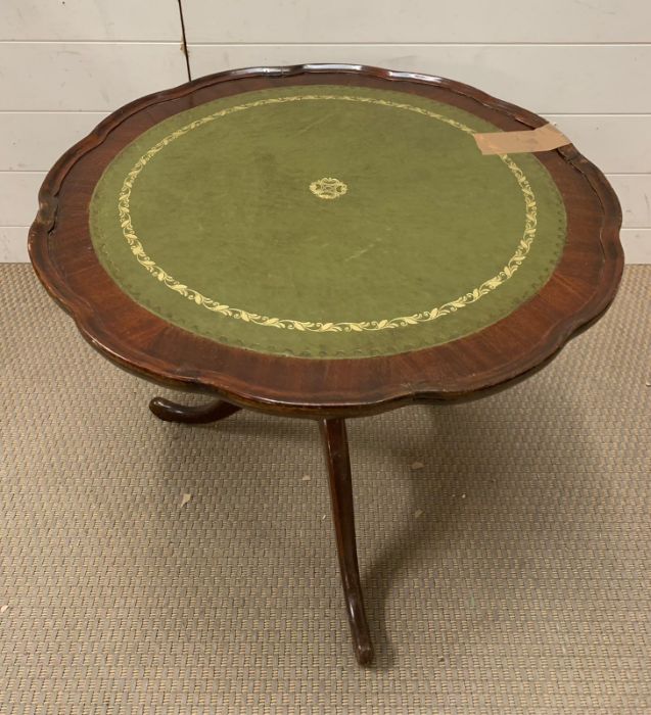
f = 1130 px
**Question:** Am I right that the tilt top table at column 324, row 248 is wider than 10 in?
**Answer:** Yes.

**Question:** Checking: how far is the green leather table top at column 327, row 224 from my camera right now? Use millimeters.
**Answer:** Around 1185 mm.

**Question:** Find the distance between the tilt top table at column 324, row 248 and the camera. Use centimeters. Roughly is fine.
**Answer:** Around 115 cm.

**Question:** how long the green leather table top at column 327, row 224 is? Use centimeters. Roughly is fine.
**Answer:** Around 50 cm.

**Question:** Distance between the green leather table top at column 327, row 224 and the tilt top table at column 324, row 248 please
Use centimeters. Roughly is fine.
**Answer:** Around 4 cm.

